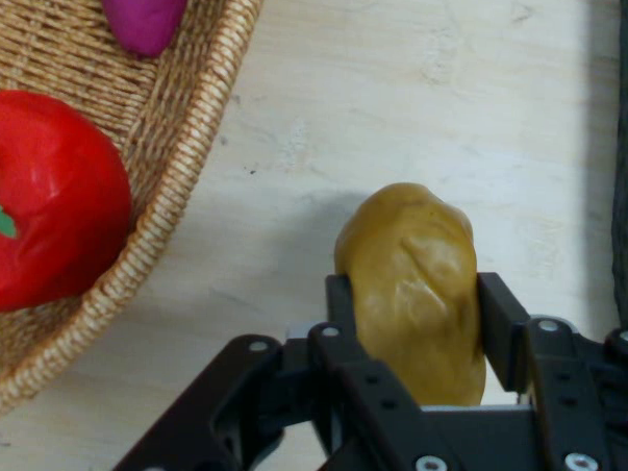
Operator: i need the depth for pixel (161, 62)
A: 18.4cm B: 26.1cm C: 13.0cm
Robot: B
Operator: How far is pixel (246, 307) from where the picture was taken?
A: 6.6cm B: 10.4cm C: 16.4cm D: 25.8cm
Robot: D
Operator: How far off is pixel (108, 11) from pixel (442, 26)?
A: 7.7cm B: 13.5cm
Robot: B
